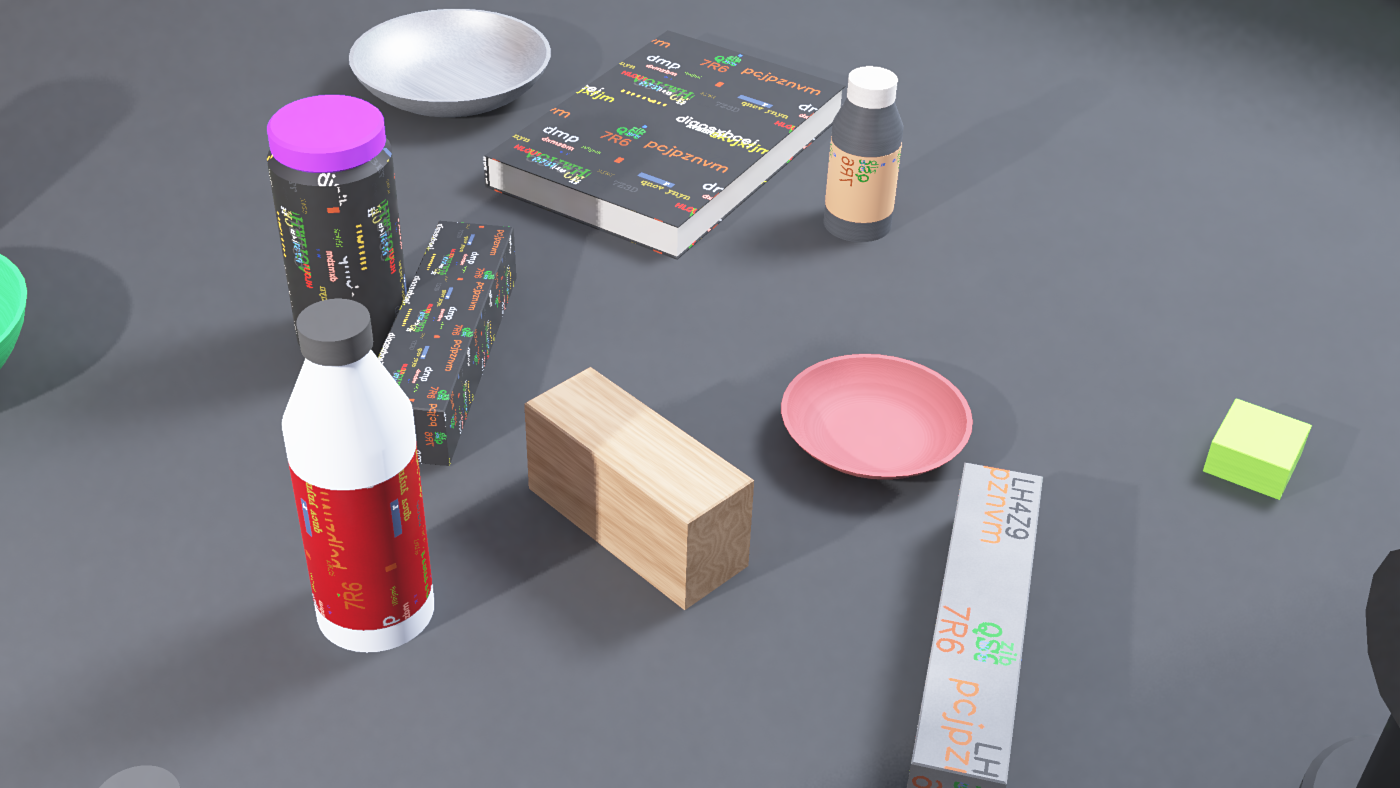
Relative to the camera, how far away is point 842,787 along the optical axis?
0.689 meters

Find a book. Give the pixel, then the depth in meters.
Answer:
[665,142], 1.066 meters

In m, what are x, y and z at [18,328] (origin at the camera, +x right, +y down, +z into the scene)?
(-0.370, -0.036, 0.855)

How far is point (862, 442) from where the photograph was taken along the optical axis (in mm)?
863

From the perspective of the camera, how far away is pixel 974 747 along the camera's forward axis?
2.160 ft

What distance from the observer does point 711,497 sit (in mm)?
743

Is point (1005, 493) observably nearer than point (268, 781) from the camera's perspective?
No

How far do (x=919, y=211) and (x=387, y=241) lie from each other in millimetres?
372

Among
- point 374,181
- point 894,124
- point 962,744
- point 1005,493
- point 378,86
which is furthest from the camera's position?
point 378,86

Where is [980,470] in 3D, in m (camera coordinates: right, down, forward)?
(0.141, 0.039, 0.794)

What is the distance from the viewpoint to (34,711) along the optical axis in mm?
709

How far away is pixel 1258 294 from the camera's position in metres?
0.990

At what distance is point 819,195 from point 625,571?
0.376m

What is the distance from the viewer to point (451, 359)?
853 millimetres

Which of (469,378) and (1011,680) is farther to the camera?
(469,378)

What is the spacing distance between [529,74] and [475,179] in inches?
5.06

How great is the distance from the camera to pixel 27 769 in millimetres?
684

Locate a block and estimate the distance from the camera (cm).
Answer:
[1257, 448], 84.1 cm

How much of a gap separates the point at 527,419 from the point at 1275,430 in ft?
1.323
